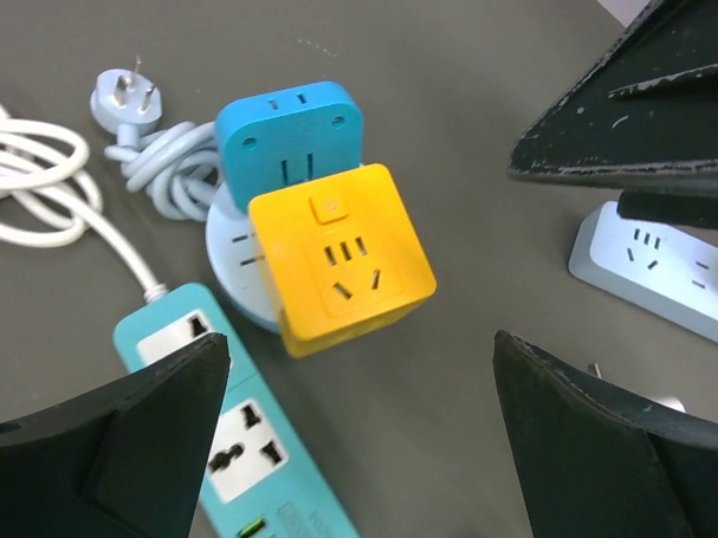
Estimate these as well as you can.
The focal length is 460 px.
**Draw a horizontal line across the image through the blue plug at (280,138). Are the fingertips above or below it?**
below

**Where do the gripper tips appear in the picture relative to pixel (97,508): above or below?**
above

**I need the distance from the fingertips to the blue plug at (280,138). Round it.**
roughly 10cm

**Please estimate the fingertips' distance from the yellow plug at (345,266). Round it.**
roughly 4cm

